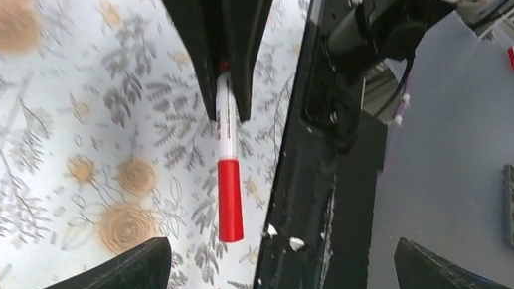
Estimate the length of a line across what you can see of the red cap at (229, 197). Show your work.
Actual size ≈ 4.1 cm
Edge pixels: (229, 159), (231, 241)
Size in the image = √((231 - 229)² + (241 - 159)²) = 82 px
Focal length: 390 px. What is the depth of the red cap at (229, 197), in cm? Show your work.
Depth = focal length × actual size / size in the image = 390 × 4.1 / 82 = 19.5 cm
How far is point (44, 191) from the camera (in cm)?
26.4
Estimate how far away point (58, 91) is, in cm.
28.5
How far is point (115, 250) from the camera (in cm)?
27.9
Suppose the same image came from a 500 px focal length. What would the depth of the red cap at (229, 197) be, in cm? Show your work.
Depth = focal length × actual size / size in the image = 500 × 4.1 / 82 = 25.0 cm
